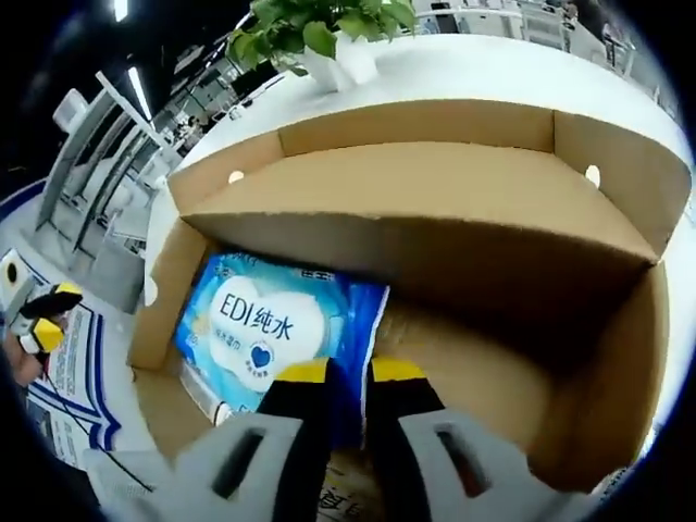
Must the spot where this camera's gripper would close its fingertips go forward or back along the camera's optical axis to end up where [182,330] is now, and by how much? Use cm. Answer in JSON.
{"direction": "forward", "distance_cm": 3.0}

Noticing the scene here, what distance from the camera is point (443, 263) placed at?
78 mm

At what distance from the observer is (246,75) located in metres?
1.77

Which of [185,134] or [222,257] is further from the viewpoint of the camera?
[185,134]

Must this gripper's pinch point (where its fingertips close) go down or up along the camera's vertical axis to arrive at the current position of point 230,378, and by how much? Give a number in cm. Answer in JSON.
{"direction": "down", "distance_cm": 3.1}

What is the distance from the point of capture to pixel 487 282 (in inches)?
2.98

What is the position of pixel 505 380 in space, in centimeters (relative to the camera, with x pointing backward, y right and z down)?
(-8.9, 8.5, 6.7)

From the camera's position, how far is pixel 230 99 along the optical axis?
3.72 m

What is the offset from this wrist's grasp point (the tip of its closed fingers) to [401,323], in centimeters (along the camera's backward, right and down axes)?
(-0.2, 2.0, -1.6)

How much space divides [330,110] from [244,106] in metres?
0.74

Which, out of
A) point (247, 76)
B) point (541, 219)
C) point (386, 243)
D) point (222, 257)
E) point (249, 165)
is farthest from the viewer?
point (247, 76)

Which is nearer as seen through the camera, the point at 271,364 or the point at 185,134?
the point at 271,364

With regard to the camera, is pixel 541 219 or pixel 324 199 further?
pixel 324 199

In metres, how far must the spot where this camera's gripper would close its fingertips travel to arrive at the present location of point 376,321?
0.03

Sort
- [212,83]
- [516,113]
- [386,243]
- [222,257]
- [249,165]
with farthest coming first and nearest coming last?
[212,83] → [249,165] → [222,257] → [516,113] → [386,243]

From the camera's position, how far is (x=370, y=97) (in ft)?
1.02

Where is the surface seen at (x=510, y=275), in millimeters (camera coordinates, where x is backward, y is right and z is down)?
(-65, 56, 7)

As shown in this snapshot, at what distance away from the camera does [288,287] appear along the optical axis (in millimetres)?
144

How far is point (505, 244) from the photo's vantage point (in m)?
0.05

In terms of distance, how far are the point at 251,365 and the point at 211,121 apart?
5466mm

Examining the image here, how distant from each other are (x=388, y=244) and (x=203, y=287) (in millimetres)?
178

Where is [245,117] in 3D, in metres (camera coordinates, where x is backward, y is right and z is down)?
(-0.658, -0.376, -0.504)

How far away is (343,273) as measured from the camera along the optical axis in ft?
0.41

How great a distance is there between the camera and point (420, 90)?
0.872 ft

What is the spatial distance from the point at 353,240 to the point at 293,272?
0.07 meters

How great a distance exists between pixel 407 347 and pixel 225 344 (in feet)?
0.41

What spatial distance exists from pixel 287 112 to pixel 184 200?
15.71 inches
